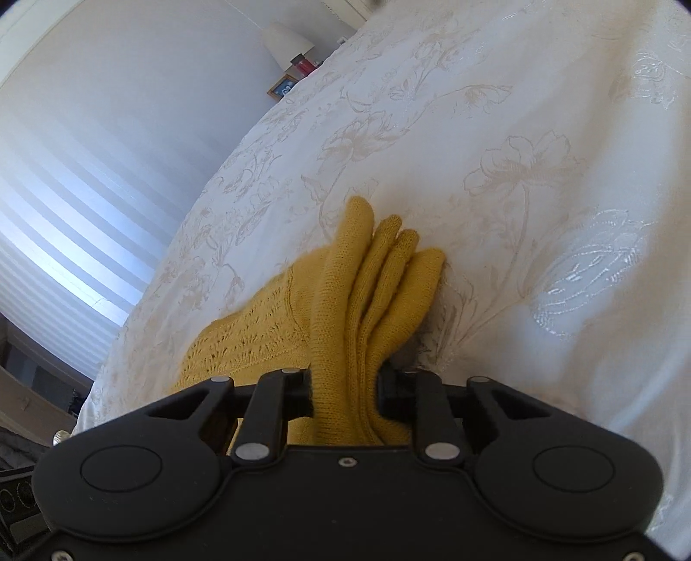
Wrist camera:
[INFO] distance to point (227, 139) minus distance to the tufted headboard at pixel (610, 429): not found
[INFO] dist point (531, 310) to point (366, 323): 6.2 centimeters
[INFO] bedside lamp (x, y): (290, 43)
